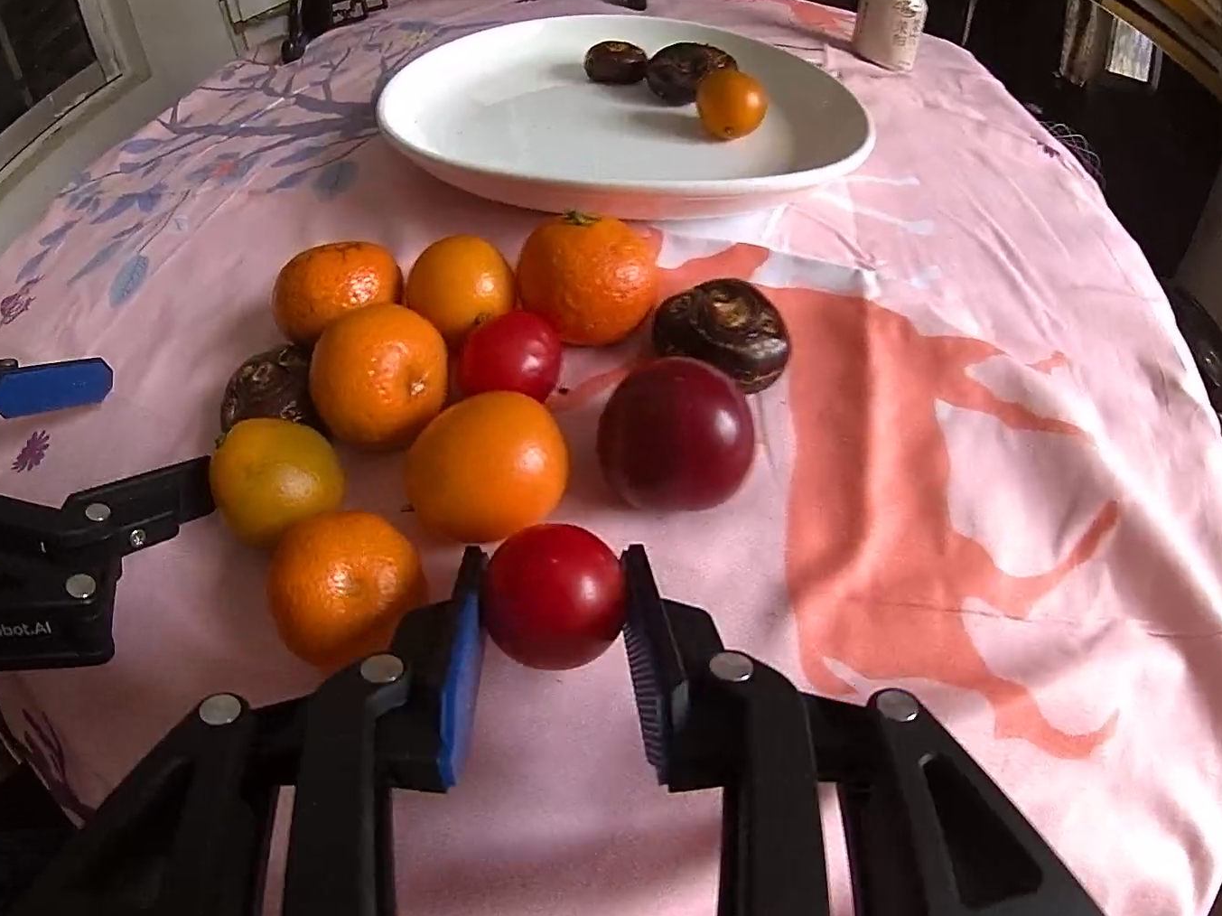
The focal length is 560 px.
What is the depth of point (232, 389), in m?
0.15
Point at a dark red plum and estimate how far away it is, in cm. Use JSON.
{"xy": [676, 432], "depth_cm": 12.4}
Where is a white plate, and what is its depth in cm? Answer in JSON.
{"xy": [532, 140], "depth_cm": 25.4}
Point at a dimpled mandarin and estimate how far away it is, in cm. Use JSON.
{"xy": [342, 584], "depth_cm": 10.7}
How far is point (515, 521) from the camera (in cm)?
12.6
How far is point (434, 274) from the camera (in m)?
0.16
